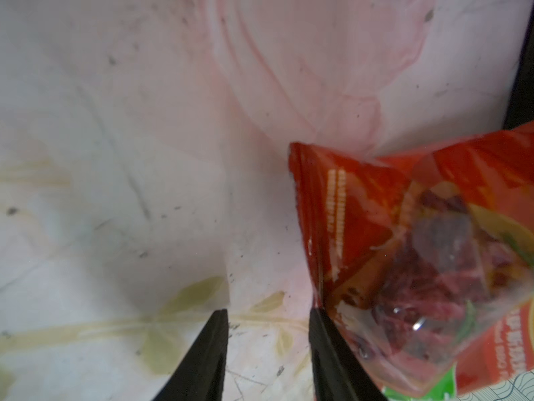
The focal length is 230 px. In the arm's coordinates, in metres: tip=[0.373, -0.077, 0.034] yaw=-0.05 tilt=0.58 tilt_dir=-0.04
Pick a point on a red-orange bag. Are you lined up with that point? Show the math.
Red-orange bag: at (398, 269)
Spot straight below the gripper: (250, 294)
Offset right in the image ≈ 0.029 m
Offset up in the image ≈ 0.037 m
Image right, in the arm's axes = (cos(yaw), sin(yaw)) = (cos(-0.05), sin(-0.05)) = (0.999, -0.050)
Image up, in the arm's axes = (-sin(yaw), cos(yaw)) = (0.050, 0.999)
Move = offset right × image right + offset up × image up = 0.029 × (0.999, -0.050) + 0.037 × (0.050, 0.999) = (0.031, 0.036) m
Target = tip + move = (0.373, -0.077) + (0.031, 0.036) = (0.404, -0.041) m
Length of the move = √(0.031² + 0.036²) = 0.048 m
Lined up (within 0.02 m)? 0.048 ≥ 0.02, so no
